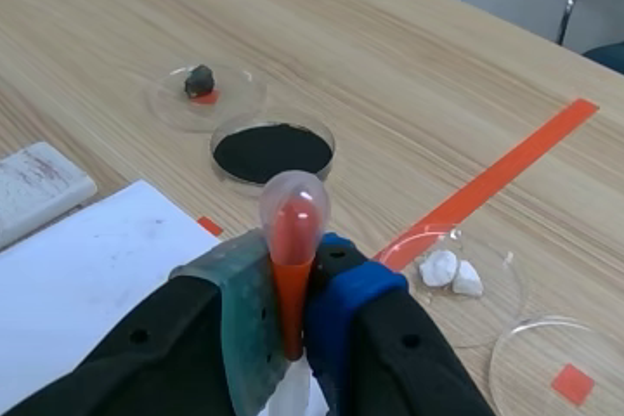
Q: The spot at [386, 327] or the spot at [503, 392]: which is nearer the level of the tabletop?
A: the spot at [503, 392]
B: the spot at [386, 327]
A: A
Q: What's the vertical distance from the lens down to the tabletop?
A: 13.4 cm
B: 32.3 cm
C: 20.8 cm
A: B
